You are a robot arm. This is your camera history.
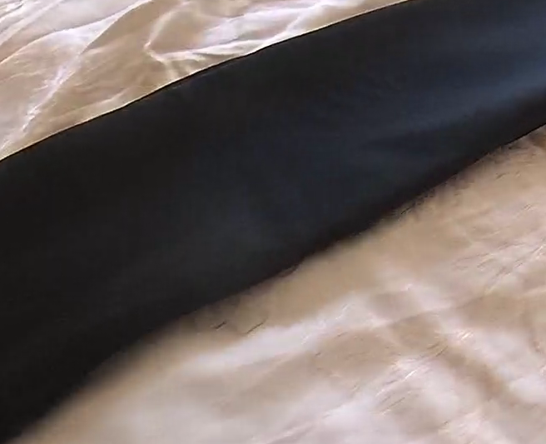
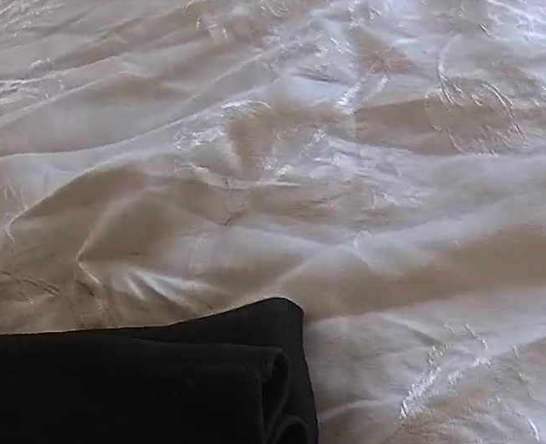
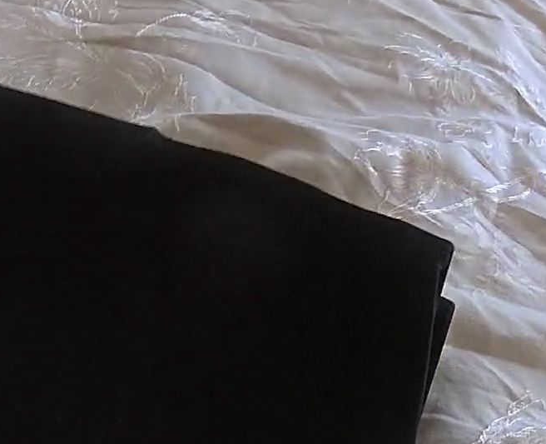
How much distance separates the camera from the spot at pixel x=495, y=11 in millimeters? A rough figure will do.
512
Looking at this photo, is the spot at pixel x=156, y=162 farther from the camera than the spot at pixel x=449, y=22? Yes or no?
no
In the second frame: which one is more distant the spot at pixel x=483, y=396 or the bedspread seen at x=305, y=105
bedspread seen at x=305, y=105
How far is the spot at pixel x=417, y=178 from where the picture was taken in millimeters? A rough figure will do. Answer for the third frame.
287
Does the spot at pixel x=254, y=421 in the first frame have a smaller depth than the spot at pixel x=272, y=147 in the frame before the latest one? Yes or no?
yes
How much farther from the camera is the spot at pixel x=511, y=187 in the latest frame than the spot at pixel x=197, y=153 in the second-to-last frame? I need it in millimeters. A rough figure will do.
49
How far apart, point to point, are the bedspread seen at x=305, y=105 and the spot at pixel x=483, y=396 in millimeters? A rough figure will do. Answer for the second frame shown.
149
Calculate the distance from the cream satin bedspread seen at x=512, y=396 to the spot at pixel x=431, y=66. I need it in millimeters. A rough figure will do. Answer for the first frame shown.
174
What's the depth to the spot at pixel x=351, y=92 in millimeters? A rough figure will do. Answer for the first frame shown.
308
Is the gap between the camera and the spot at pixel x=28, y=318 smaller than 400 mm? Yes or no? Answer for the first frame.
yes
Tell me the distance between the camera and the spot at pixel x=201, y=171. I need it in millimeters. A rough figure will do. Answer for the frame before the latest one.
256
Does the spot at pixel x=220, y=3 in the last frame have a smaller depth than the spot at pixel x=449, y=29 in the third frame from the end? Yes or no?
no
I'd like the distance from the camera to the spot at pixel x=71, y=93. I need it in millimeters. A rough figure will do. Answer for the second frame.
319
